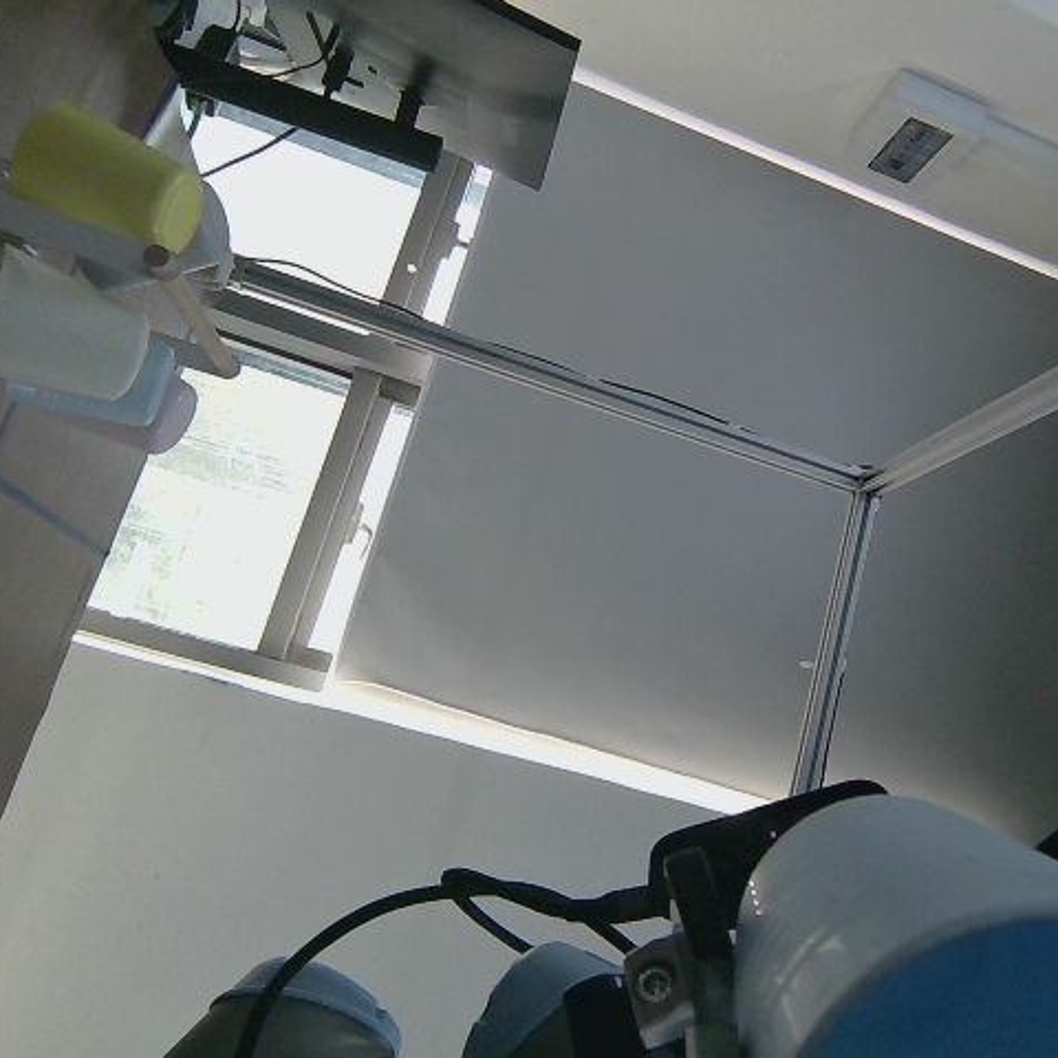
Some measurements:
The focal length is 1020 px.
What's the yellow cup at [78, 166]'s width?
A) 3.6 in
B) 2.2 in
B
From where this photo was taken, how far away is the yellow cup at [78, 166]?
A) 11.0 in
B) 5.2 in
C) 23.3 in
C
